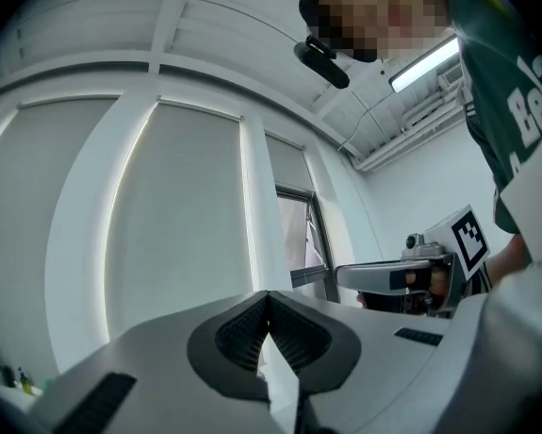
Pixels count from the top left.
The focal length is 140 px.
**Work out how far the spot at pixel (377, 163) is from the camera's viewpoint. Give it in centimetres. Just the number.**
199.2

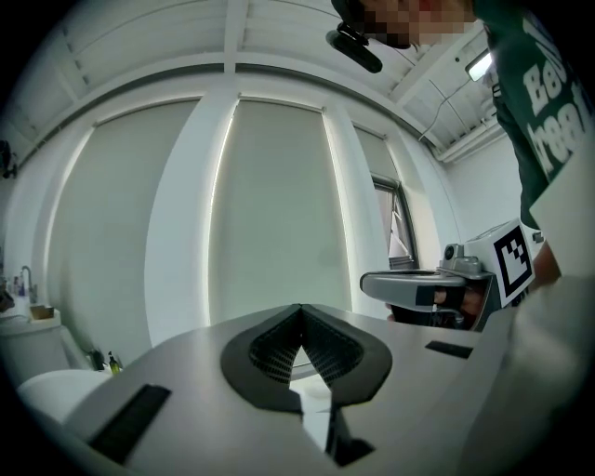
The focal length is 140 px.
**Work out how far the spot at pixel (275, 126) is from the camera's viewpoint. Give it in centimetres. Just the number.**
86.6

